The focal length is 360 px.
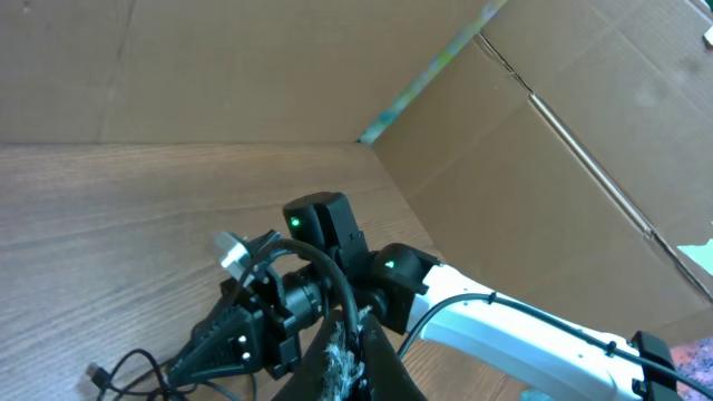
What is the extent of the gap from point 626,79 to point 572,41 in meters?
0.140

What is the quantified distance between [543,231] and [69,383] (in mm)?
913

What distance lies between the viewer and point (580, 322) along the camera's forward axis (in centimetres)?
84.3

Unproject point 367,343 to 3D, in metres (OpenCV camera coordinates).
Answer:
(0.002, 0.029, 0.073)

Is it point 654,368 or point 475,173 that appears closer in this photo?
point 654,368

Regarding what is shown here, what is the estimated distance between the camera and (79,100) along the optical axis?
0.514 metres

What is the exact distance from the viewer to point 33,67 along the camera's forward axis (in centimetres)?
44.7

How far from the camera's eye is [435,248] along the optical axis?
1.036 m

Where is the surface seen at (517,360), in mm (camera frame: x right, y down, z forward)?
(139, 138, 312)

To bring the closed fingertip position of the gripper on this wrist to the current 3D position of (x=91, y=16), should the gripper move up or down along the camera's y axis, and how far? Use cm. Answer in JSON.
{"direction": "up", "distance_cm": 25.8}

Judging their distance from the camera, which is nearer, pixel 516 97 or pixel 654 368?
pixel 654 368

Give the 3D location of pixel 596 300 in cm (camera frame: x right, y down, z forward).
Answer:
(54.6, 22.6, 81.8)

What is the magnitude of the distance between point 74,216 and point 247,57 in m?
0.358

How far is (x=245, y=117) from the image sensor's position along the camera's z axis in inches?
29.19

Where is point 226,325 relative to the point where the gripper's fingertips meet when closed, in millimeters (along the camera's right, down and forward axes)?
(-116, 77, 226)

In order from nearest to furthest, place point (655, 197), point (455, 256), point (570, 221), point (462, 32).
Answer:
point (655, 197), point (570, 221), point (462, 32), point (455, 256)

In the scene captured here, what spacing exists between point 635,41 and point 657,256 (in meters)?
0.442

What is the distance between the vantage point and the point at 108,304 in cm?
47.3

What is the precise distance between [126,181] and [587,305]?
98.1 centimetres

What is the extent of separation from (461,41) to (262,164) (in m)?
0.592

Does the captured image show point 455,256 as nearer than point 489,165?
No

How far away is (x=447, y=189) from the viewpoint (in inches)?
39.87

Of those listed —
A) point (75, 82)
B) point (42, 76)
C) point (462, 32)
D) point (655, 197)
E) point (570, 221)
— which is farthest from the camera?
point (462, 32)

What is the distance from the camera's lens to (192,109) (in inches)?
25.31

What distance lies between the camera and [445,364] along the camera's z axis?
0.790m

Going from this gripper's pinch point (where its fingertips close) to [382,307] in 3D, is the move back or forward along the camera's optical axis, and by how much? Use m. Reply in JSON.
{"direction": "forward", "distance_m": 0.252}

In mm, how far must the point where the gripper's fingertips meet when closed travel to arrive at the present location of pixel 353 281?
273
